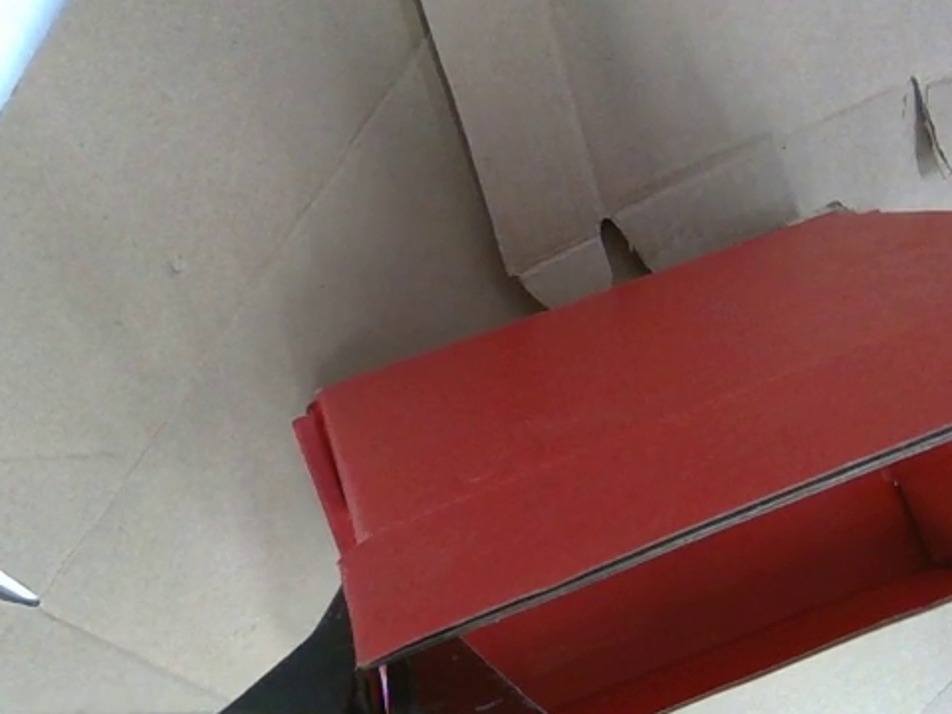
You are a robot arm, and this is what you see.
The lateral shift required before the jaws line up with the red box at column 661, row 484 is 3 centimeters to the right.
